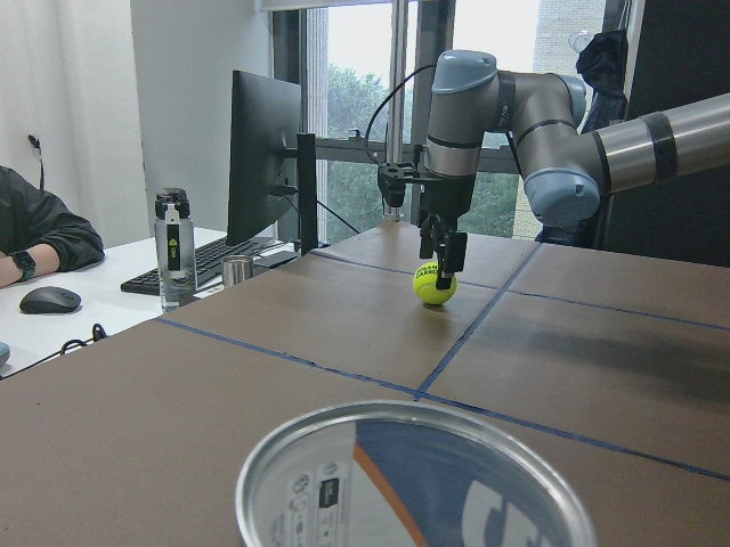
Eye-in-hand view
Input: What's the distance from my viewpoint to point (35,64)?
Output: 227.2 centimeters
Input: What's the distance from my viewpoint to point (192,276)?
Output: 102.1 centimeters
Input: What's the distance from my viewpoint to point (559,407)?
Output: 55.3 centimeters
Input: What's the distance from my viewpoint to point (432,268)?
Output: 81.2 centimeters
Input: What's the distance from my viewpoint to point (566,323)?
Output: 77.9 centimeters
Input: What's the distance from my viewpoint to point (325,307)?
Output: 81.1 centimeters
